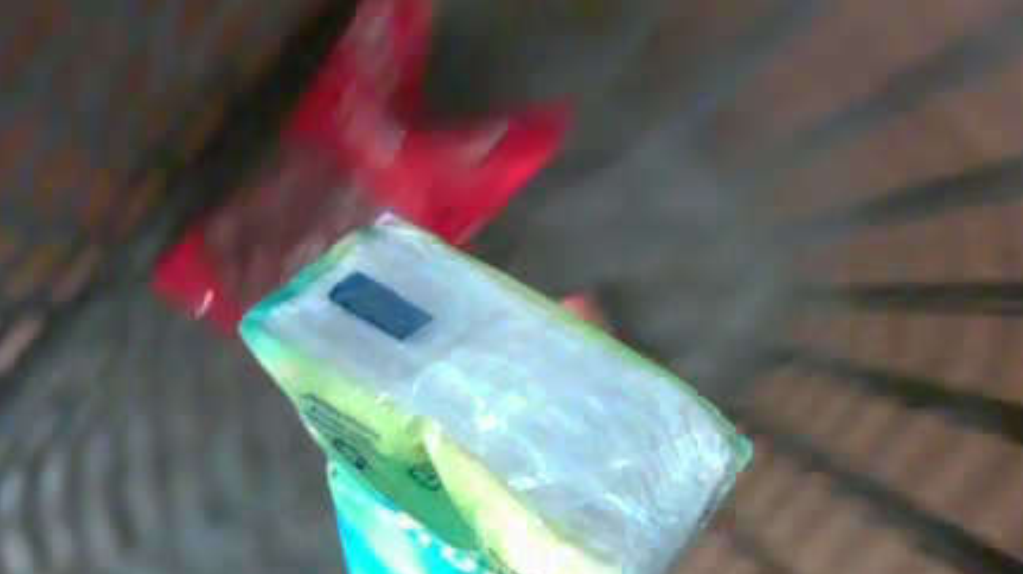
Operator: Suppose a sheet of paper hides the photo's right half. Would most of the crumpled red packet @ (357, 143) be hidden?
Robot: no
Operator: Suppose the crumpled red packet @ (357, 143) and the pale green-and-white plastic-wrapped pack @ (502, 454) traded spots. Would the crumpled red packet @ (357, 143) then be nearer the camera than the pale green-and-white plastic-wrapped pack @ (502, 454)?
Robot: yes
